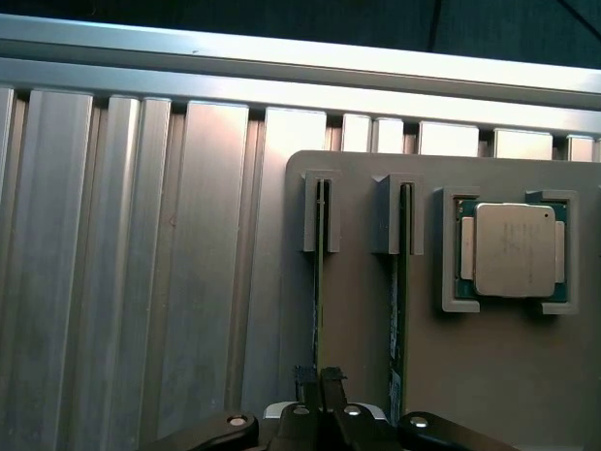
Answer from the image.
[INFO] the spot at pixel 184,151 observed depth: 19.4 cm
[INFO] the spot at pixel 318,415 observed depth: 9.7 cm
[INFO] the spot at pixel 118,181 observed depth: 19.2 cm
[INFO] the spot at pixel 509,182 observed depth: 19.0 cm
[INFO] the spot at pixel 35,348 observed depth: 18.5 cm
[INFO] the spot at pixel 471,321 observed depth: 18.3 cm
